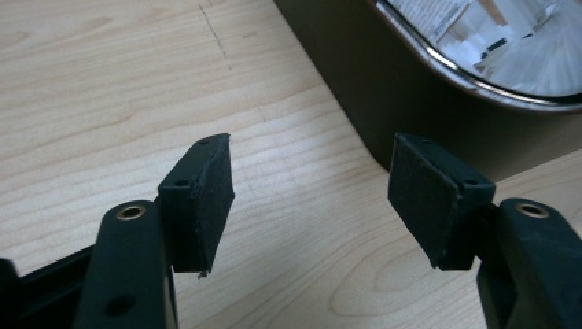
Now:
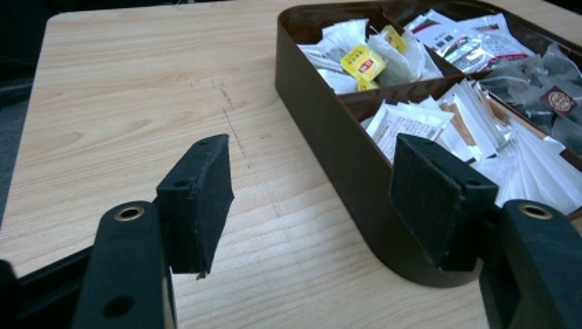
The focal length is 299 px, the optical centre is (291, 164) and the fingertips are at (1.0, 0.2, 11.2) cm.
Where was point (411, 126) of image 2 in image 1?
[427, 5]
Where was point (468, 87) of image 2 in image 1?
out of view
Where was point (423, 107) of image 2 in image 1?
out of view
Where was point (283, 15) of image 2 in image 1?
out of view
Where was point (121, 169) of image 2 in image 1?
[78, 72]
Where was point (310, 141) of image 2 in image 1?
[303, 41]
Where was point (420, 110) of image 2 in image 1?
out of view
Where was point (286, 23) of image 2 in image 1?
out of view
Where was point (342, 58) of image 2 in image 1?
out of view
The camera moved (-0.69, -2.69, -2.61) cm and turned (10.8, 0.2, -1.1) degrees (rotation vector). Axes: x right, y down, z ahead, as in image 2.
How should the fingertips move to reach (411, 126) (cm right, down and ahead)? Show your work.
Same point in image 1: (427, 5)
Lens distortion: small
Without the rotation = (427, 5) rotated by (-10.8, -0.2, 1.1) degrees = (418, 74)
Shift in y = 74 - 126 = -52 px
Pixels from centre = 74 - 164 = -90 px
Depth = (focal length * move down - pixels from centre * move ahead) / shift = (299 * (-2.69) - (-90) * (-2.61)) / (-52) = (-804.31 - 234.9) / (-52) = -1039.21 / (-52) = 20.0 cm
Right of the camera = (x - centre x) * depth / focal length = (411 - 291) * 20.0 / 299 = 8.0 cm
Down from the camera = (y - centre y) * depth / focal length = (126 - 164) * 20.0 / 299 = -2.5 cm
Offset = (right, down, depth) - fingertips = (8.0, -2.5, 20.0) - (1.0, 0.2, 11.2) = (7.0, -2.7, 8.8) cm
Between the fingers? no
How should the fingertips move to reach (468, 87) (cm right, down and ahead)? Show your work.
Same point in image 1: out of view, so can't triangulate
Depth: about 21.9 cm
Right of the camera: about 13.1 cm
Down from the camera: about -5.8 cm
Offset = (right, down, depth) - fingertips = (13.1, -5.8, 21.9) - (1.0, 0.2, 11.2) = (12.1, -6.0, 10.7) cm
Between the fingers? no
